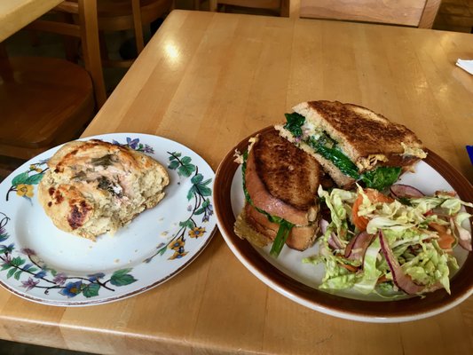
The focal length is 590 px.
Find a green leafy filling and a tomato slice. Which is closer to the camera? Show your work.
Green leafy filling: pixel (341, 158), depth ≈ 54.0 cm
Tomato slice: pixel (359, 201), depth ≈ 45.9 cm
Comparison: 45.9 < 54.0
Answer: tomato slice
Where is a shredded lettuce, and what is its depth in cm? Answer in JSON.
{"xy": [398, 238], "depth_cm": 43.6}
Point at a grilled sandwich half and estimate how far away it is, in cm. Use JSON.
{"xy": [353, 142], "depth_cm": 54.0}
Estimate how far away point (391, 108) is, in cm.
67.2
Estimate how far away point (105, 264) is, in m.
0.479
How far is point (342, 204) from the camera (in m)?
0.467
